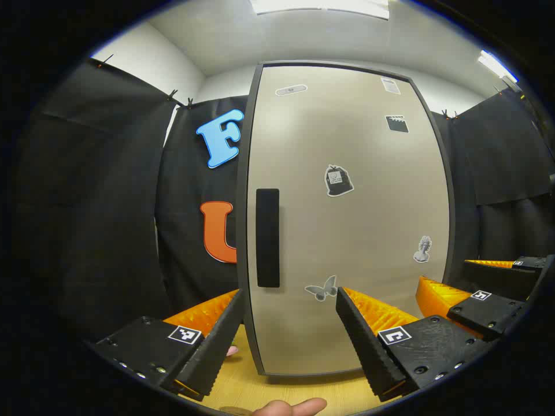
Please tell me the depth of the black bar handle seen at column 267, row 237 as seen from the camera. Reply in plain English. About 24.8 cm.
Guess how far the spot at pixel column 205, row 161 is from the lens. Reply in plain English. Its depth is about 89.4 cm.
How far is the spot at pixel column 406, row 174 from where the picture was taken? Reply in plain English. It's roughly 24.7 cm from the lens.
